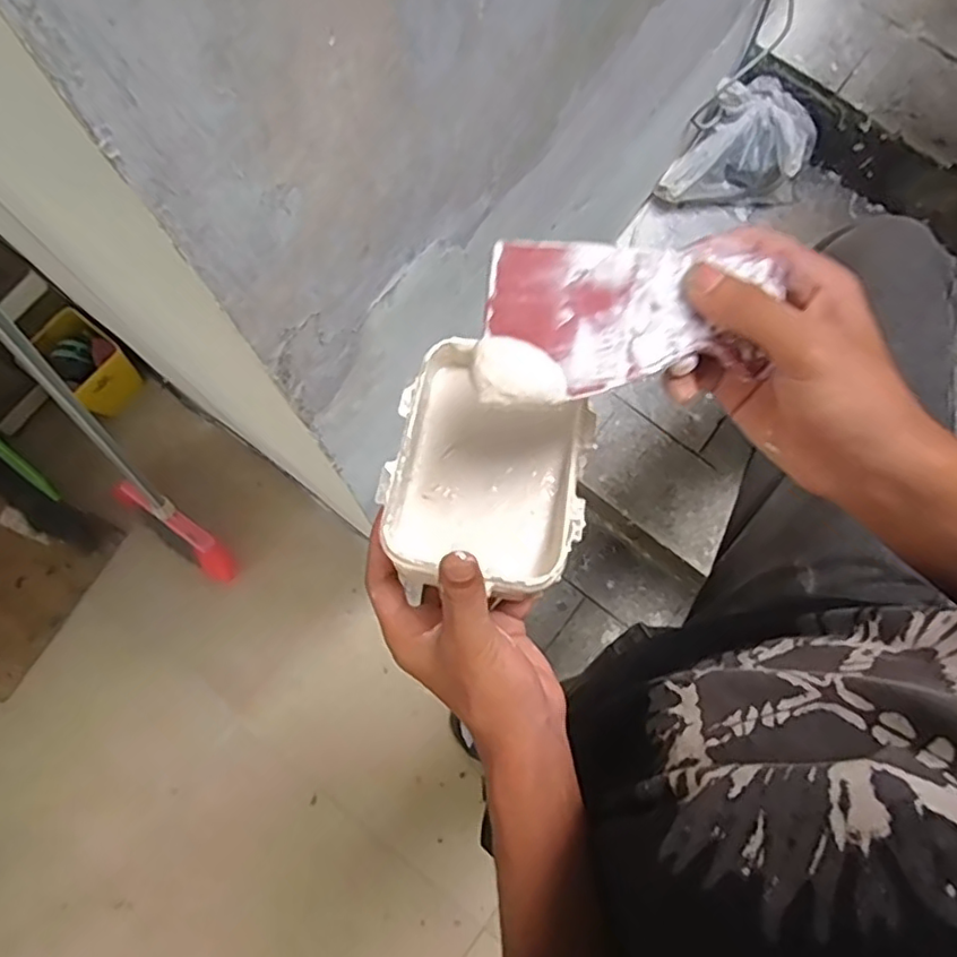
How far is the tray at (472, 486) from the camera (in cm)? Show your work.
Endpoints: (435, 345), (433, 585)
Actual size ≈ 13.0 cm
Apparent size = √((435 - 433)² + (585 - 345)²) = 240 px
Focal length ≈ 680 px
Distance = focal length · actual size / apparent size = 680 · 13.0 / 240 = 36.8 cm
